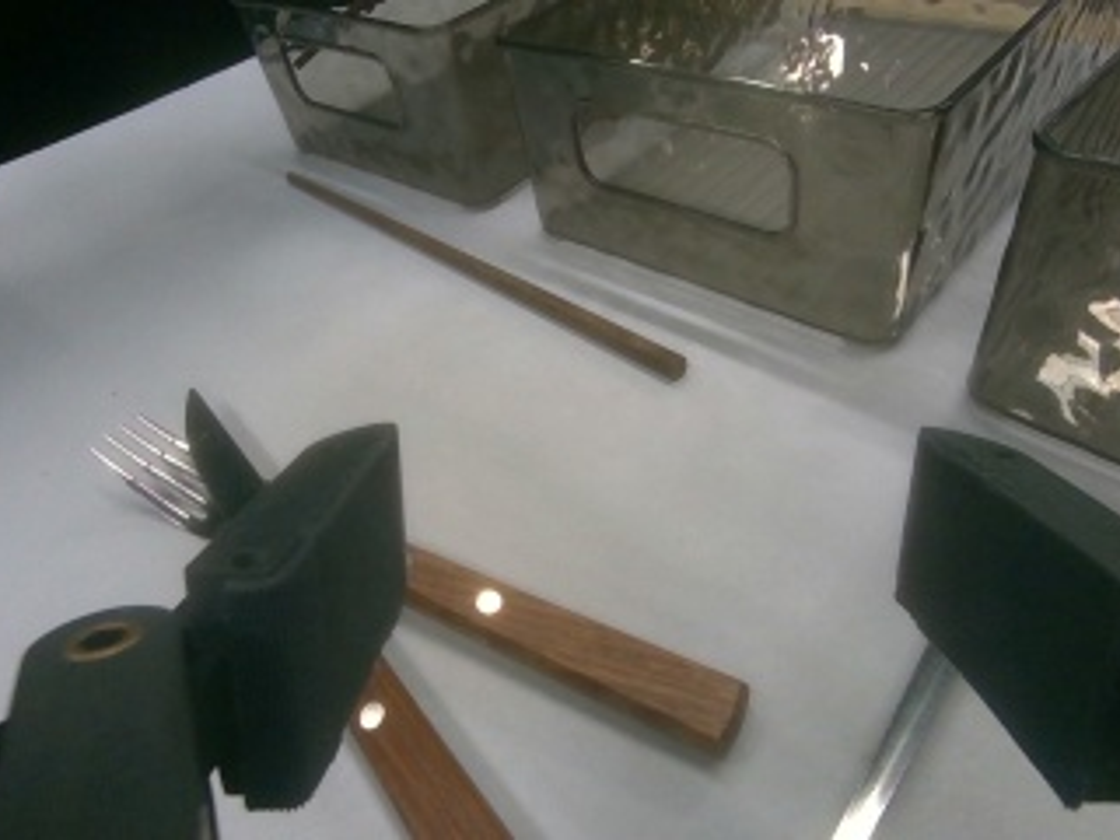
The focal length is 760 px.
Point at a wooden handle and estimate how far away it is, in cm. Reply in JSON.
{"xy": [670, 691], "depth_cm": 16.0}
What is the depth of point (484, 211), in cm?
33.1
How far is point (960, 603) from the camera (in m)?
0.086
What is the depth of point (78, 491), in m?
0.242
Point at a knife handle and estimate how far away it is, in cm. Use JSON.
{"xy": [442, 806], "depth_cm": 15.0}
